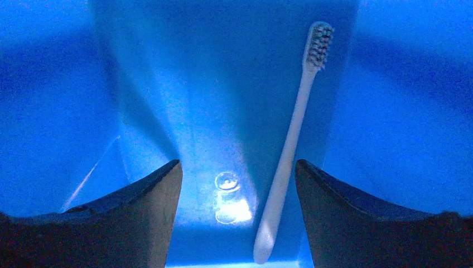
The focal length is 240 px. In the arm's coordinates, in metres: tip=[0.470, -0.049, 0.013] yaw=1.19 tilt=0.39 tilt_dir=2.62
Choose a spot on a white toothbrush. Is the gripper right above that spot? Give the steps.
White toothbrush: at (319, 37)
Going straight down, the gripper lands at: (237, 156)
Error right in the image ~ 0.042 m
Error up in the image ~ 0.072 m
Image right, in the arm's axes = (cos(yaw), sin(yaw)) = (cos(1.19), sin(1.19)) = (0.372, 0.928)
Image up, in the arm's axes = (-sin(yaw), cos(yaw)) = (-0.928, 0.372)
Move = error right * image right + error up * image up = 0.042 * (0.372, 0.928) + 0.072 * (-0.928, 0.372) = (-0.051, 0.066) m
Target = tip + move = (0.470, -0.049) + (-0.051, 0.066) = (0.419, 0.017) m
Distance to move = sqrt((-0.051)**2 + 0.066**2) = 0.083 m
Lined up (within 0.02 m)? 0.083 >= 0.02, so no
